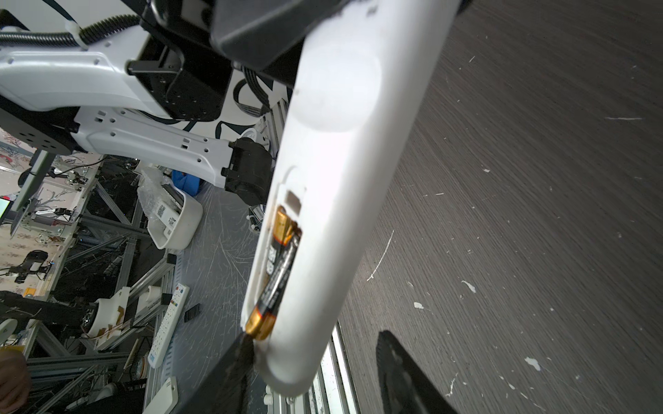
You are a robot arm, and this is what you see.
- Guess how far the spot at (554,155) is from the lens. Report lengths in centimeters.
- 25.3 cm.
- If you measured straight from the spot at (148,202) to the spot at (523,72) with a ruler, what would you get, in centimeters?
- 96.2 cm.
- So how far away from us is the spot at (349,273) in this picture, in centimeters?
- 7.3 cm.
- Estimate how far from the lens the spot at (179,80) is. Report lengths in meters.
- 0.203 m.
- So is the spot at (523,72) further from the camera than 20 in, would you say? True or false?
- False.
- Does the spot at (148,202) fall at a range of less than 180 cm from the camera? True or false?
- True.
